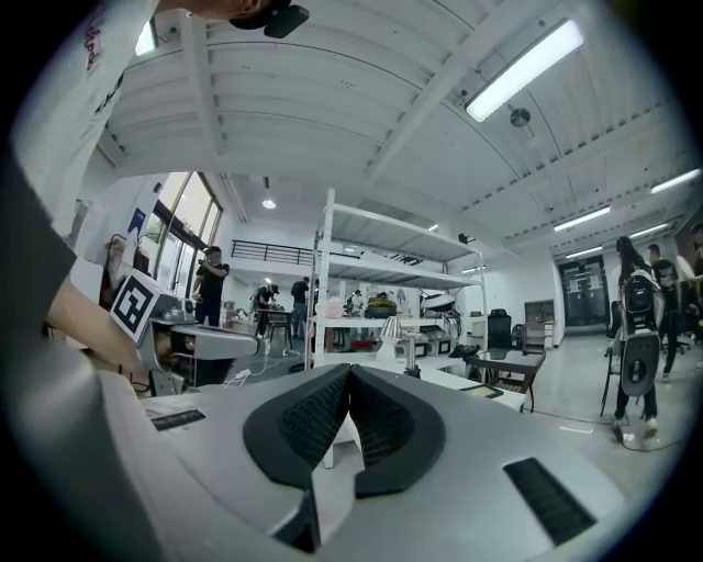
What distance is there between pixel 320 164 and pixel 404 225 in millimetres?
1360

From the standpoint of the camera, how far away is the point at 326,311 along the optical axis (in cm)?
118.8

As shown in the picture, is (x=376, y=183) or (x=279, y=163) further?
(x=376, y=183)

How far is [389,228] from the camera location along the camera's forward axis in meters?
1.457

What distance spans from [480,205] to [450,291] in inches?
62.72

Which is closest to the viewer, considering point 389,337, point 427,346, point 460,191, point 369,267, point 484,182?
point 389,337

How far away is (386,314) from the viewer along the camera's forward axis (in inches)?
60.09

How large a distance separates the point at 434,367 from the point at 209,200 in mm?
7185

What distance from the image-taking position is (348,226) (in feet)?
4.818

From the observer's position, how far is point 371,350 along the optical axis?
2.006 meters

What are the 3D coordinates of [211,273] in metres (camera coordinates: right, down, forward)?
(-2.080, -0.107, 2.031)

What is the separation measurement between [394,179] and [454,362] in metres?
2.319

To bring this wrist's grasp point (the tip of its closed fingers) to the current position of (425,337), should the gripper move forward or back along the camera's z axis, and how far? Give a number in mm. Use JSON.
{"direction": "forward", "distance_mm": 1368}

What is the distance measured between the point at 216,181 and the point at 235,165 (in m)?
4.255

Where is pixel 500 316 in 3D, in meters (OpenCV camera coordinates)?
(2.707, 0.649, 2.380)

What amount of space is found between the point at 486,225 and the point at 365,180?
273.3 cm

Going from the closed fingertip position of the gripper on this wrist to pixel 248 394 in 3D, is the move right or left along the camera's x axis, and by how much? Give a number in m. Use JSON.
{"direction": "left", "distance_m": 0.038}

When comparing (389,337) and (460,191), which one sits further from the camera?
(460,191)

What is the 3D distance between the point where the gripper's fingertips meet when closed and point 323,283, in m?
0.934

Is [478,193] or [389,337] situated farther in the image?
[478,193]

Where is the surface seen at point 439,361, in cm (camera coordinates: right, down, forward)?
(81.6, 74.6, 133.6)

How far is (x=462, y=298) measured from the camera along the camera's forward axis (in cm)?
199.3

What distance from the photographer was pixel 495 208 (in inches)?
78.10

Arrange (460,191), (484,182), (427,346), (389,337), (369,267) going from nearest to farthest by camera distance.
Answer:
(389,337), (369,267), (427,346), (484,182), (460,191)

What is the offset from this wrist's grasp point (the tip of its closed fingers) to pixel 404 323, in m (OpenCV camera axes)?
(0.415, 0.271, 1.107)

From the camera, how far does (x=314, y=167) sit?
179.7cm

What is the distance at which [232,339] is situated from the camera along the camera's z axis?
16.0 cm
